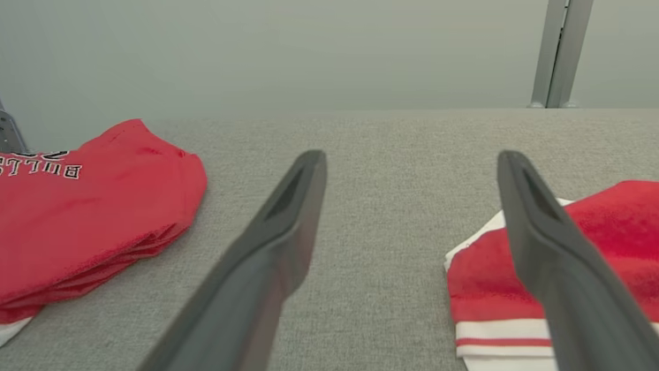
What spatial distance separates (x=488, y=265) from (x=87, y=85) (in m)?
0.796

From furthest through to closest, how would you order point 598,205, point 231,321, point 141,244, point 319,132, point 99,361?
point 319,132, point 141,244, point 99,361, point 598,205, point 231,321

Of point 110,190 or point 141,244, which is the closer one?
point 141,244

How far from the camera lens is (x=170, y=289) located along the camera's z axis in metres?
0.279

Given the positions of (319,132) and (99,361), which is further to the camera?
(319,132)

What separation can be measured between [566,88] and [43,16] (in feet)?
2.946

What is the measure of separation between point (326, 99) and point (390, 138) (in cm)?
39.0

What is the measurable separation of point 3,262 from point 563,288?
0.962 feet

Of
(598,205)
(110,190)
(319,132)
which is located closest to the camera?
(598,205)

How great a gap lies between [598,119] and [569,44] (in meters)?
0.337

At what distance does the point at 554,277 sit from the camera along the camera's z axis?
7.4cm

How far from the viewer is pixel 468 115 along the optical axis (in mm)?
440

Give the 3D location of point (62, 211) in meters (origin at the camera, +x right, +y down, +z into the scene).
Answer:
(-0.170, 0.016, 0.303)

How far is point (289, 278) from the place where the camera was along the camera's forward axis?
8.5cm

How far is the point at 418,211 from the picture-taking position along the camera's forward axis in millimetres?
311

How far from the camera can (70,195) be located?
1.047 ft

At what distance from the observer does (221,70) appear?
0.761 meters

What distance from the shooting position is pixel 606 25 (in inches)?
25.36

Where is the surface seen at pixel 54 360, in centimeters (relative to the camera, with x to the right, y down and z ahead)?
(-14.2, 9.1, 25.1)

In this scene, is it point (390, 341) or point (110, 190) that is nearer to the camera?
point (390, 341)

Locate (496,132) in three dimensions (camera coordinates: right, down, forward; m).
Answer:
(0.164, -0.052, 0.405)

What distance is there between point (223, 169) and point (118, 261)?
12.1 centimetres

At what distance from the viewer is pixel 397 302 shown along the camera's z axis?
0.825ft
